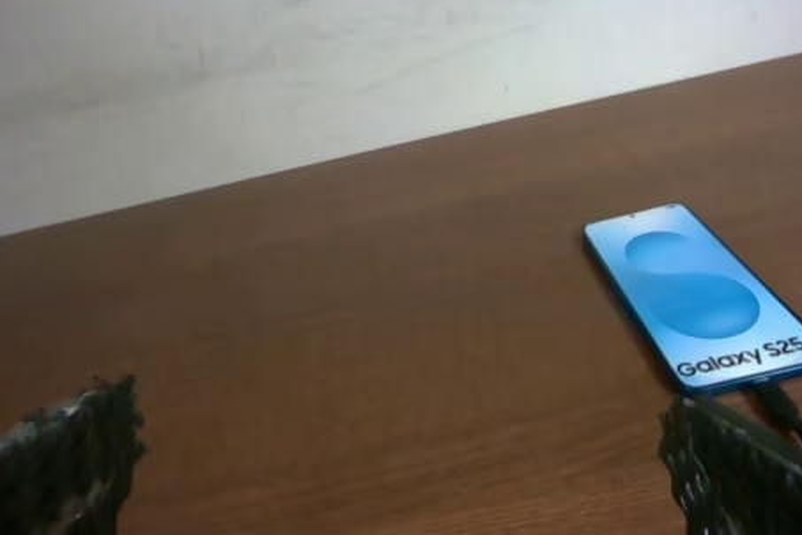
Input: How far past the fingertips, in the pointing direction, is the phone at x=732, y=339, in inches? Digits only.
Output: 6.7
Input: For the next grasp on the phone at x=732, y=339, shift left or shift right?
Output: right
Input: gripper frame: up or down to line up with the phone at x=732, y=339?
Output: down
